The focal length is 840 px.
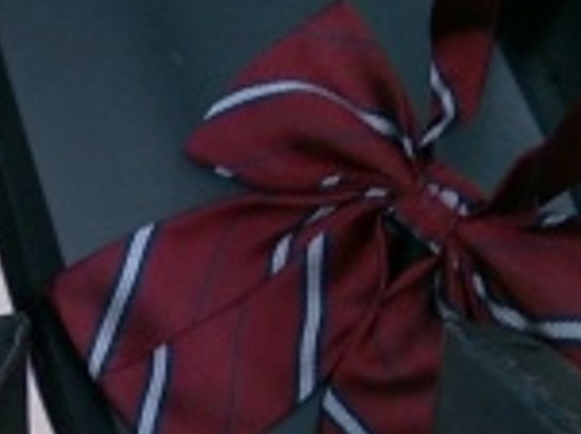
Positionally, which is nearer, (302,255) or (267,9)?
(302,255)

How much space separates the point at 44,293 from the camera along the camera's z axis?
8.48 inches

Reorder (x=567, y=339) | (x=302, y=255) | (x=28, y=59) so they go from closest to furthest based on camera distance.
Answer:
1. (x=567, y=339)
2. (x=302, y=255)
3. (x=28, y=59)

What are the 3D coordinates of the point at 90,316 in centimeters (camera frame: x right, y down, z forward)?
(-5.2, 2.6, 21.0)

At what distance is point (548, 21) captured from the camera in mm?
243

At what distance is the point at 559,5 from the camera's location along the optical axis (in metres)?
0.237

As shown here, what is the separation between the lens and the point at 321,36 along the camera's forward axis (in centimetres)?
23.5

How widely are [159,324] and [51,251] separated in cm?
3.8

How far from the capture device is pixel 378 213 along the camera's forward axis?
0.214m

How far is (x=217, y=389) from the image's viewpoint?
0.687 feet

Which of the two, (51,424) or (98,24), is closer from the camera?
(51,424)

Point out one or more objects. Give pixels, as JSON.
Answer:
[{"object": "dark red bow tie", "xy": [382, 328]}]

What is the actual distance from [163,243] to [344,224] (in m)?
0.046

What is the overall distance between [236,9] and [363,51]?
0.041 metres

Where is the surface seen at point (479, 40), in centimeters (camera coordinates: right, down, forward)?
(4.1, -3.9, 20.3)

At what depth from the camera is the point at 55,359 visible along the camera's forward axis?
8.29 inches

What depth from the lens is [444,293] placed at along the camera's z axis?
0.669ft

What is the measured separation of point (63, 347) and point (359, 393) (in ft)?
0.252
